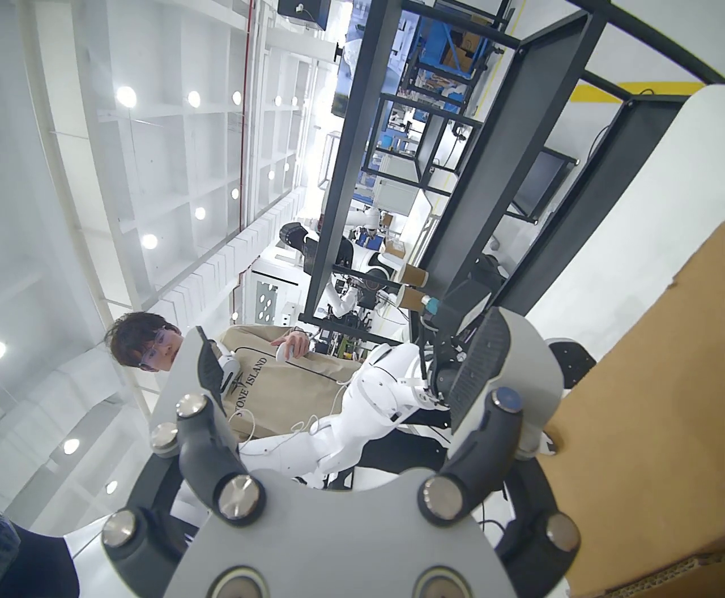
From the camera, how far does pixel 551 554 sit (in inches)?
2.29

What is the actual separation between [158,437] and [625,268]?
1.696 ft

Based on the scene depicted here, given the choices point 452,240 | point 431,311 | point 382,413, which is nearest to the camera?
point 431,311

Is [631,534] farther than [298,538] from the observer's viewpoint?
Yes

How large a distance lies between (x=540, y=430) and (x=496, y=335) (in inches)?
1.14

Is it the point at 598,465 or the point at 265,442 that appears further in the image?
the point at 265,442

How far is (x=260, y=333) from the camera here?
969mm

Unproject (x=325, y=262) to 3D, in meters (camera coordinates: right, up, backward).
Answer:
(-0.074, 0.095, -0.684)

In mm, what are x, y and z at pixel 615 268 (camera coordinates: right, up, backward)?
(372, 49, -368)

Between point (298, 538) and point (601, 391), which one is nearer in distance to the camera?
point (298, 538)

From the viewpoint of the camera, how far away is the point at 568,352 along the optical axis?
11.11 inches

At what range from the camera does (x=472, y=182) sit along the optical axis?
27.67 inches

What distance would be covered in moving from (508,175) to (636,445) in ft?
1.59

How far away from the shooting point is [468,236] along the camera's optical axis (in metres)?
0.62

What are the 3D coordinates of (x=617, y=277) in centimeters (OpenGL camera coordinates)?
(36.9, 3.5, -36.3)

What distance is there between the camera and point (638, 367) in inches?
5.48

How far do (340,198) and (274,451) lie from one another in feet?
1.81

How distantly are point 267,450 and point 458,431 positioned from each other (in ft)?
1.97

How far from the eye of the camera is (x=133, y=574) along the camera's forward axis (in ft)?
0.17

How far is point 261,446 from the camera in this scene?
1.908 feet

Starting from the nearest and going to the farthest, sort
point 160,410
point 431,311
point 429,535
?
point 429,535, point 160,410, point 431,311

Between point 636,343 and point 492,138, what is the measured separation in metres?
0.69

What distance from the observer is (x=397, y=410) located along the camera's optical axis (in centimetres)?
40.8
